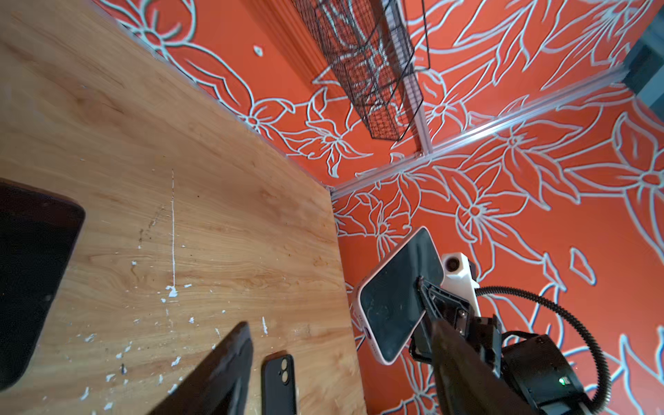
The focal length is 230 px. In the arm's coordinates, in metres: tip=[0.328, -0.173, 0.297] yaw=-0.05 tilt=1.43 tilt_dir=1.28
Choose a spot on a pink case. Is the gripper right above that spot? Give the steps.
Pink case: at (358, 310)
Where the gripper would land: (29, 407)
Offset right in the image ≈ 0.101 m
Offset up in the image ≈ 0.055 m
Image right, in the arm's axes = (cos(yaw), sin(yaw)) = (cos(-0.05), sin(-0.05)) = (0.999, -0.050)
Image up, in the arm's axes = (-sin(yaw), cos(yaw)) = (0.050, 0.999)
Move = offset right * image right + offset up * image up = 0.101 * (0.999, -0.050) + 0.055 * (0.050, 0.999) = (0.104, 0.050) m
New position = tip + move = (0.328, -0.173) + (0.104, 0.050) = (0.432, -0.123) m
Distance to move = sqrt(0.104^2 + 0.050^2) = 0.115 m
Lined up (within 0.02 m)? 0.115 >= 0.02, so no
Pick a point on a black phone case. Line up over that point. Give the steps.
Black phone case: at (280, 401)
Where the gripper would land: (29, 407)
Offset right in the image ≈ 0.302 m
Offset up in the image ≈ 0.040 m
Image right, in the arm's axes = (cos(yaw), sin(yaw)) = (cos(-0.05), sin(-0.05)) = (0.999, -0.050)
Image up, in the arm's axes = (-sin(yaw), cos(yaw)) = (0.050, 0.999)
Move = offset right * image right + offset up * image up = 0.302 * (0.999, -0.050) + 0.040 * (0.050, 0.999) = (0.304, 0.025) m
New position = tip + move = (0.328, -0.173) + (0.304, 0.025) = (0.632, -0.148) m
Distance to move = sqrt(0.304^2 + 0.025^2) = 0.305 m
Lined up already (within 0.02 m)? 0.305 >= 0.02, so no
